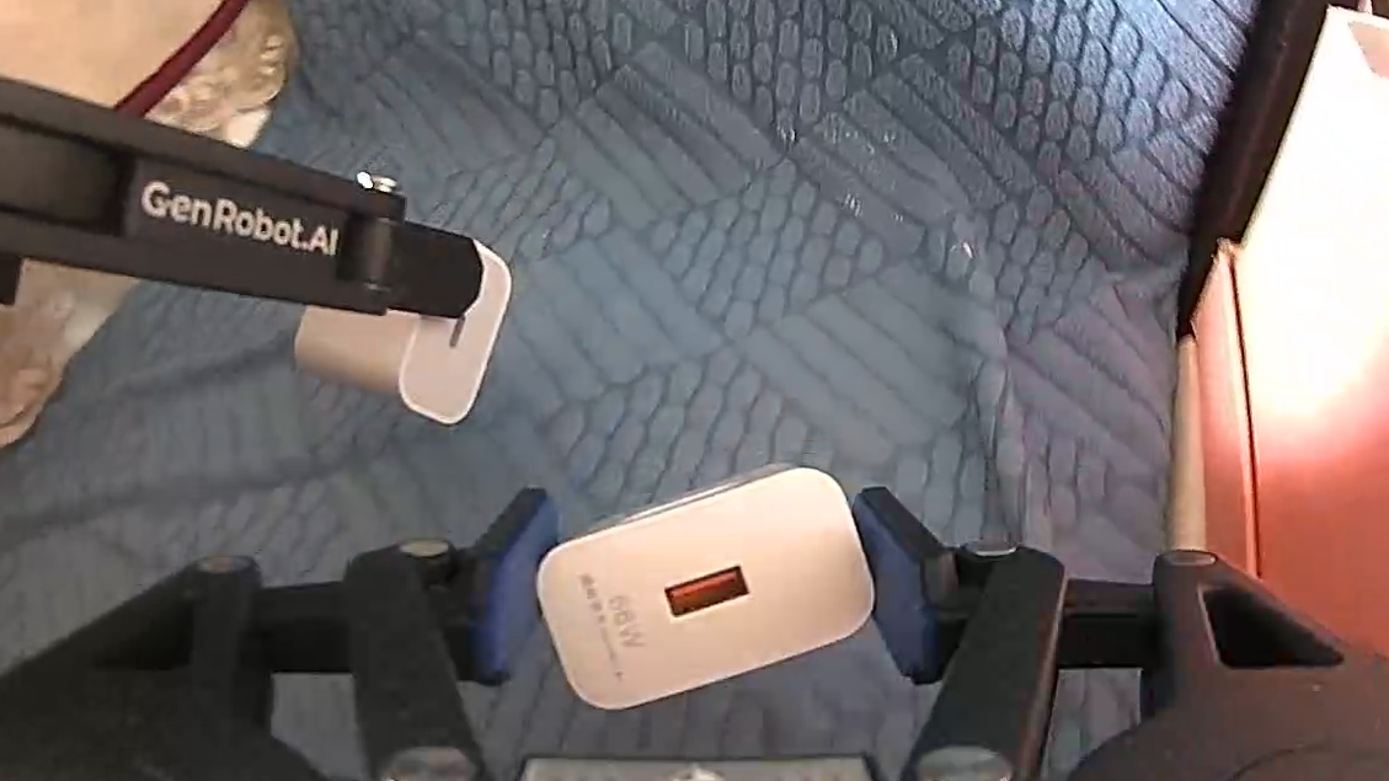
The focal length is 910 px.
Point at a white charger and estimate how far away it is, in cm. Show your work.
Position in the image: (703, 588)
Edges: (550, 636), (859, 537)
Apparent size = √((859 - 550)² + (636 - 537)²) = 324 px
Physical size ≈ 4.4 cm
Depth = focal length × physical size / apparent size = 910 × 4.4 / 324 = 12.4 cm
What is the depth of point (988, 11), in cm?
23.7
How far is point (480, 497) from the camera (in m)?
0.226
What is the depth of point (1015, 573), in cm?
8.9
